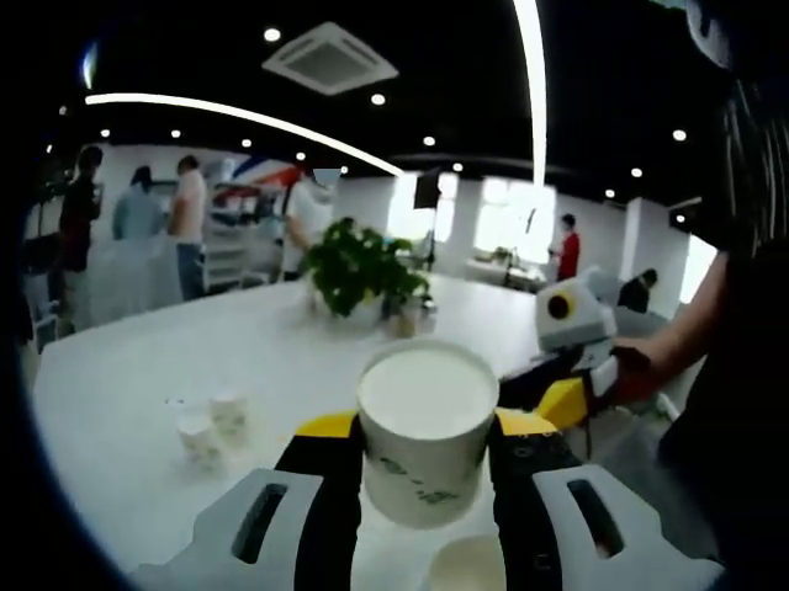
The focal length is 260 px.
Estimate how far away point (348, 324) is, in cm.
80.1
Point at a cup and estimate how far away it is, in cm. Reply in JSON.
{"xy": [428, 393], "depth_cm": 9.2}
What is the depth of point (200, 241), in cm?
164.9
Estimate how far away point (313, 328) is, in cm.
74.6
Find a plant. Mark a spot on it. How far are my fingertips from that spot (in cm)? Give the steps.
Where the fingertips would meet: pixel (413, 402), depth ≈ 12.4 cm
Plant: pixel (354, 265), depth ≈ 66.1 cm
Ahead = object depth - fingertip depth = 66.1 - 12.4 = 53.7 cm
Right of the fingertips ≈ -16.5 cm
Down from the fingertips ≈ -14.4 cm
Distance = √(ahead² + right² + down²) = √(53.7² + (-16.5)² + (-14.4)²) = 58.0 cm
